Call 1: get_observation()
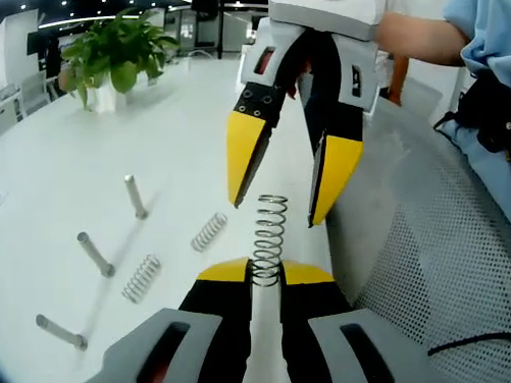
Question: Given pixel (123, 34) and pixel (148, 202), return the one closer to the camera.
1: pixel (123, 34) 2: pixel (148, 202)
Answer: 2

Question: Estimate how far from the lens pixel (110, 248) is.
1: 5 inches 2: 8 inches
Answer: 2

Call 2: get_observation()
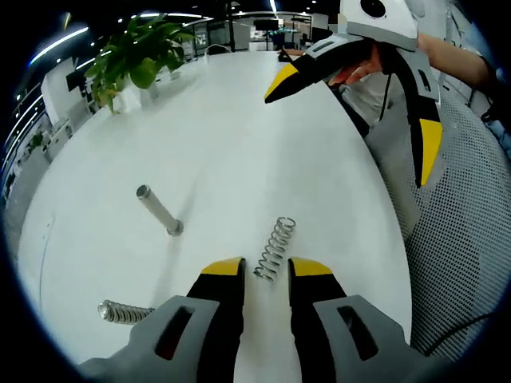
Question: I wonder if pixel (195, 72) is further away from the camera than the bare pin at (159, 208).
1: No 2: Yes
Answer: 2

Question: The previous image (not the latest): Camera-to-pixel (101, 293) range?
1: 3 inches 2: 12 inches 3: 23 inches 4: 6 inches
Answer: 4

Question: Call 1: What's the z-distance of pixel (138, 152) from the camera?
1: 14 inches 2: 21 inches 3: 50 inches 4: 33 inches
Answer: 1

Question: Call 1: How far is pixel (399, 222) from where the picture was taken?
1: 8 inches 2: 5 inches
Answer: 1

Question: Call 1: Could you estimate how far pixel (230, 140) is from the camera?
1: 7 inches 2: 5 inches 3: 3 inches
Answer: 2

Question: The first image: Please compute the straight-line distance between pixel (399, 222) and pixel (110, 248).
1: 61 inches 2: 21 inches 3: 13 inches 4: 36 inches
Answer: 3

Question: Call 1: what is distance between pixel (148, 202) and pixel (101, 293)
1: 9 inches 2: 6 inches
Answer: 2

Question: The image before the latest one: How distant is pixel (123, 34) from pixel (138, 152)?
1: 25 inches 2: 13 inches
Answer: 2

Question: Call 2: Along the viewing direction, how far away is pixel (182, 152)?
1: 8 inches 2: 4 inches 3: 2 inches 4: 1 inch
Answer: 1

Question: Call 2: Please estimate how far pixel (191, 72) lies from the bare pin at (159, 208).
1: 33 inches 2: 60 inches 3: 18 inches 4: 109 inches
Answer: 1

